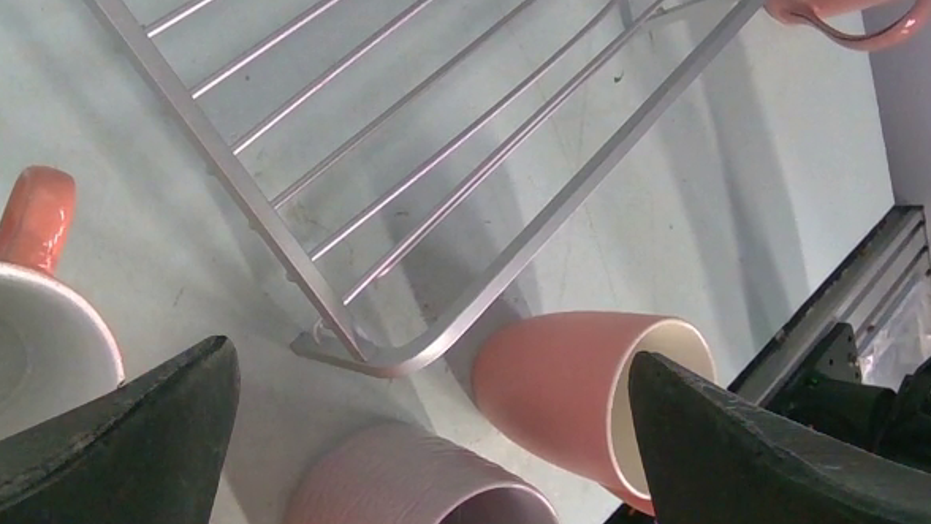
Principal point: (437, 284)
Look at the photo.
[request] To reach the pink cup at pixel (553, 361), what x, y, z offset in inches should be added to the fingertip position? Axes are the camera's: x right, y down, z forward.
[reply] [2.2, 0.7, 6.6]
